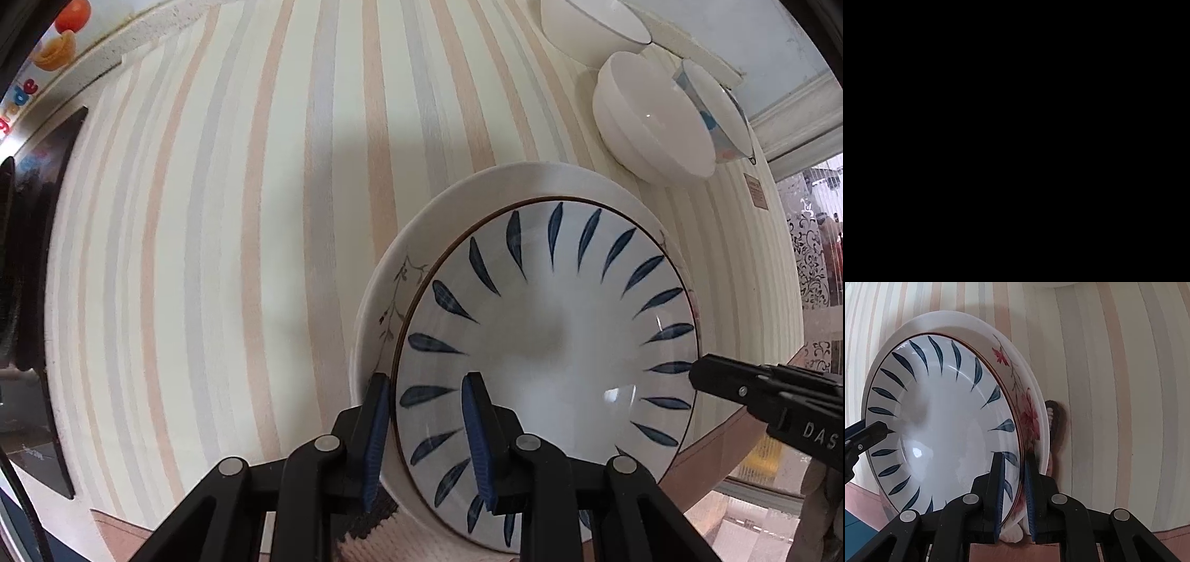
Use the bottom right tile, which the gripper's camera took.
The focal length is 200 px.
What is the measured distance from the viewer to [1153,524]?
0.441 feet

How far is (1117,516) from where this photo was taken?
0.066 m

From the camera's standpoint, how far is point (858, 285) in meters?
0.238

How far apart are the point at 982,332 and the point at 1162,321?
14.1 cm

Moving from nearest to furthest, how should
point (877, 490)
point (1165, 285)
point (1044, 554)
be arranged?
point (1165, 285), point (1044, 554), point (877, 490)

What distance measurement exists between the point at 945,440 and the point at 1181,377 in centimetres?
19.3

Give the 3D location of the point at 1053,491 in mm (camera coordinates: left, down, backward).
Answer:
(-16, 31, -87)

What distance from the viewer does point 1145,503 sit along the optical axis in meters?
0.137

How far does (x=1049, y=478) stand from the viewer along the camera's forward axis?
0.095m

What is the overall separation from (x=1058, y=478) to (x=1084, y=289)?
0.157 m

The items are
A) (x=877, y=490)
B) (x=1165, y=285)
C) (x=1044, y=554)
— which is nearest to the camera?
(x=1165, y=285)

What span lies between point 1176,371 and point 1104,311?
74 millimetres

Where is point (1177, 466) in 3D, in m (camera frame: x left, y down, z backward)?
(-0.130, 0.039, -0.126)

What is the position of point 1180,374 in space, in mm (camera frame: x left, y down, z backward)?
(-129, -35, -119)

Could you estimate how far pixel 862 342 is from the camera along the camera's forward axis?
0.751 ft

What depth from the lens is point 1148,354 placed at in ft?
0.416

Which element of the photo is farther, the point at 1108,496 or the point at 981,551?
the point at 981,551

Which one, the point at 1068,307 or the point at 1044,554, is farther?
the point at 1044,554

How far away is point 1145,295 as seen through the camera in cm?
11.9

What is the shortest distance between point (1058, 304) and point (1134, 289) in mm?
70

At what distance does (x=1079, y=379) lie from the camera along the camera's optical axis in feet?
0.479

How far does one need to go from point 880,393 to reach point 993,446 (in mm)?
115

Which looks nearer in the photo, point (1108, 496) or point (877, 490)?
point (1108, 496)
